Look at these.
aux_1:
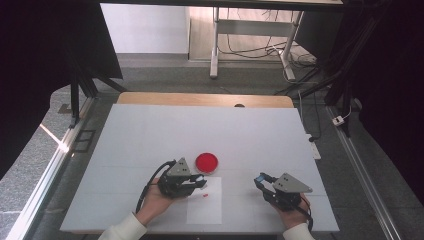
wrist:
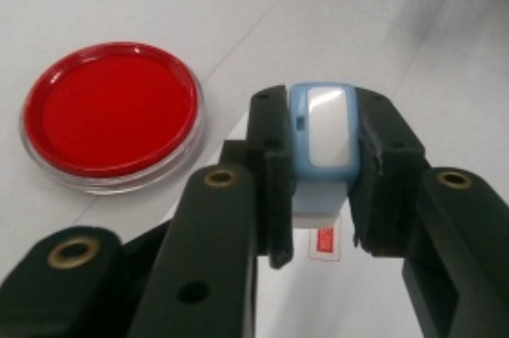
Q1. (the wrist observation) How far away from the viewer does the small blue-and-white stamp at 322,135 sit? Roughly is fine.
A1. 10 cm

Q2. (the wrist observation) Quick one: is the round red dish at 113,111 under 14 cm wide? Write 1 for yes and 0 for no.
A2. 1

